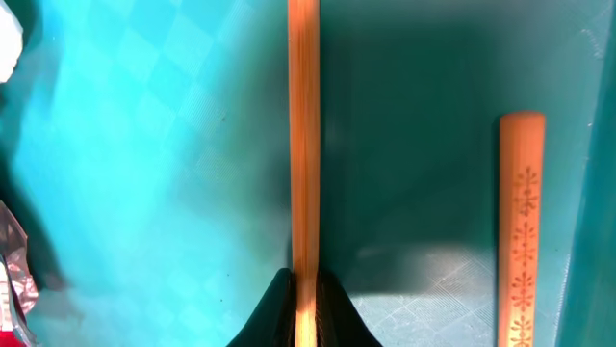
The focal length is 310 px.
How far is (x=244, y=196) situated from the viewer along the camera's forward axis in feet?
0.317

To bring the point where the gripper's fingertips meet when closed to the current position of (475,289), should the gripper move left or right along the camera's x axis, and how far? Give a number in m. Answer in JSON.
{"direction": "right", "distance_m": 0.047}

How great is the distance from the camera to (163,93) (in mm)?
93

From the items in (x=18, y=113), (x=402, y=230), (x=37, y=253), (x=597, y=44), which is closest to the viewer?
(x=597, y=44)

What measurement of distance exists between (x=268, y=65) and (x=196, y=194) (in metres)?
0.049

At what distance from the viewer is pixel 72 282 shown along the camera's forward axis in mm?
142

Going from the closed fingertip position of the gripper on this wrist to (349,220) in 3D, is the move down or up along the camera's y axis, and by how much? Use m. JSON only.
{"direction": "up", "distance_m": 0.021}

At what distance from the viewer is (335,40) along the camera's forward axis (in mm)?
74

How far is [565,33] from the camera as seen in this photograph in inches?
2.38

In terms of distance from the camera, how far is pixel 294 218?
0.089 m

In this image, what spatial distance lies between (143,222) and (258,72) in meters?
0.072

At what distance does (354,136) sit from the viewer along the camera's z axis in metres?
0.080

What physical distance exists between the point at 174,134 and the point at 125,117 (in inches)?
0.73

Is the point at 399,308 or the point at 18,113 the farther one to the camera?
the point at 18,113

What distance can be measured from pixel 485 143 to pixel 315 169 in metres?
0.041

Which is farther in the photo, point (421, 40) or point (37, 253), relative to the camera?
point (37, 253)

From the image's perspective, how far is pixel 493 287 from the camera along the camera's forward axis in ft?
0.271

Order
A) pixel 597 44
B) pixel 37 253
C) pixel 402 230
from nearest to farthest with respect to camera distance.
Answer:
1. pixel 597 44
2. pixel 402 230
3. pixel 37 253

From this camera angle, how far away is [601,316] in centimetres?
7.3

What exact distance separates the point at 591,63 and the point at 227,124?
84 millimetres

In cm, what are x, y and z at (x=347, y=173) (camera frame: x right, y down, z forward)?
(1.1, 0.0, 8.4)

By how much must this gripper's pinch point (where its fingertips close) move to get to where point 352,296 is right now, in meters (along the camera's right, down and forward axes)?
(0.015, 0.004, 0.002)

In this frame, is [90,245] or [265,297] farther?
[90,245]

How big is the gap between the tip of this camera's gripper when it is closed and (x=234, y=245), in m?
0.028

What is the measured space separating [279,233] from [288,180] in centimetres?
1.9

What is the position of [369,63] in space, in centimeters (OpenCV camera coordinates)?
(1.5, -2.6, 7.3)

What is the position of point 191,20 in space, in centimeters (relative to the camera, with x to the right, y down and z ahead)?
(-3.0, -4.0, 8.3)
